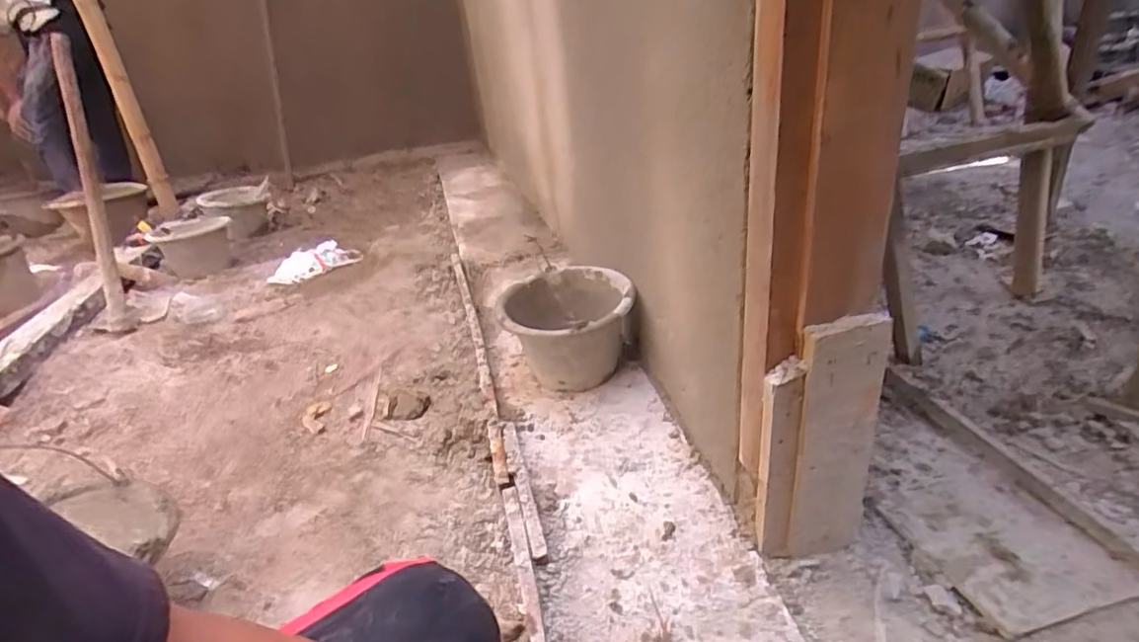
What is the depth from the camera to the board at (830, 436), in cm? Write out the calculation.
Edge pixels: (837, 319), (795, 557)
True span across the line of sight ≈ 28.1 cm
Span in pixels = √((837 - 795)² + (557 - 319)²) = 242 px
Focal length ≈ 580 px
Depth = focal length · true span / span in pixels = 580 · 28.1 / 242 = 67.3 cm
